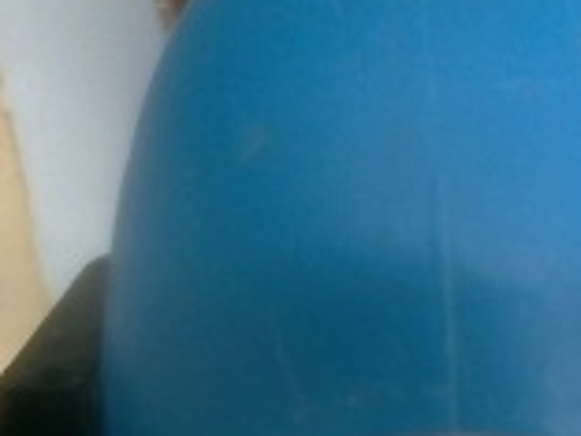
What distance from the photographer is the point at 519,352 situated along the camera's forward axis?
0.063 metres

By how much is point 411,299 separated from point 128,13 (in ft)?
1.267

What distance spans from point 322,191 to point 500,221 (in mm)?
15

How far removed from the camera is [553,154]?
0.068 metres

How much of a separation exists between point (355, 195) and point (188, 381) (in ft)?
0.070

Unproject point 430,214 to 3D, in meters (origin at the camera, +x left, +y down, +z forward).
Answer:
(-0.011, 0.000, 0.066)

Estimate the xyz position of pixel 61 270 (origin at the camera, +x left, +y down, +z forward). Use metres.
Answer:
(0.128, 0.030, 0.456)

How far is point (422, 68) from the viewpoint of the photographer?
0.071 m

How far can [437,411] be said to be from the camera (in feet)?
0.204

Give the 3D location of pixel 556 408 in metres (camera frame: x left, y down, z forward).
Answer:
(-0.021, 0.015, 0.062)

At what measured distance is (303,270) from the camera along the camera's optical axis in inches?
2.65

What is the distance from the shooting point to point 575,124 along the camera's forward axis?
6.9 cm

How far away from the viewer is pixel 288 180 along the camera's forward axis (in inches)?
2.74

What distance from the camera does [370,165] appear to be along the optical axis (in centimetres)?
6.8

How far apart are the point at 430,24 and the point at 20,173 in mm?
415

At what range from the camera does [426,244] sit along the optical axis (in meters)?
0.066
